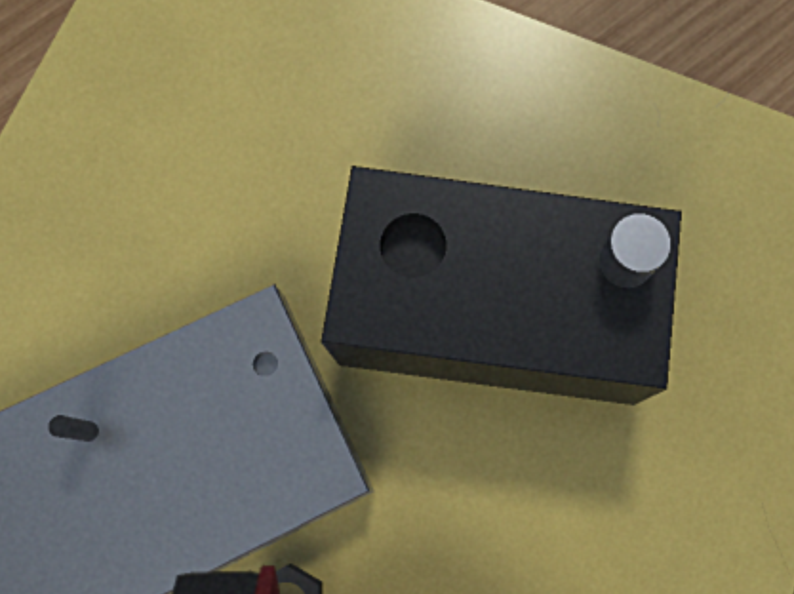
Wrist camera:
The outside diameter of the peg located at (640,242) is 13 millimetres.
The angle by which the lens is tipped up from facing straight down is 12 degrees.
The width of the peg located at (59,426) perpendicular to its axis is 5 millimetres.
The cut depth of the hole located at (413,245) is 8 millimetres.
